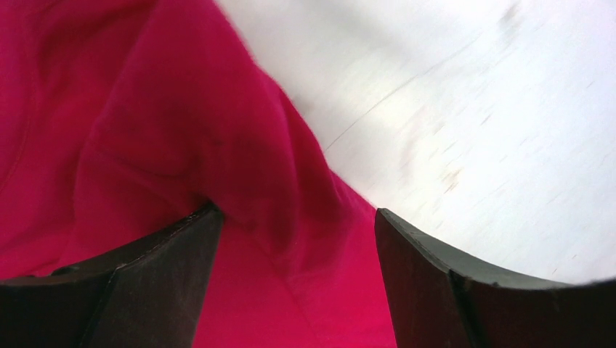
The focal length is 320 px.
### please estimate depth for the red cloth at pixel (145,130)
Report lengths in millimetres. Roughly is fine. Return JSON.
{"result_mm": 119}

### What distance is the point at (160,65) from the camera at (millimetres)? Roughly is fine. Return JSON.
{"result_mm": 112}

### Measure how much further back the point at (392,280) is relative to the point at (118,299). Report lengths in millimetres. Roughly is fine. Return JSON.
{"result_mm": 44}

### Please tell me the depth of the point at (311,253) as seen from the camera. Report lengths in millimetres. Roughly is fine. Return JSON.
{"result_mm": 174}

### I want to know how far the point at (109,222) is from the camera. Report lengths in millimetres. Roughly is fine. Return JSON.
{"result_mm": 129}

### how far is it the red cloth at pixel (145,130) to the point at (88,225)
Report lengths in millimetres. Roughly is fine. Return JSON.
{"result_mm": 47}

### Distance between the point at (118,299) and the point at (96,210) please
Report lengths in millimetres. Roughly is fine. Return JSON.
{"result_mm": 69}

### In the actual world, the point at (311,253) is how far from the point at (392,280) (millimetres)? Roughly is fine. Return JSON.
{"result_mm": 66}

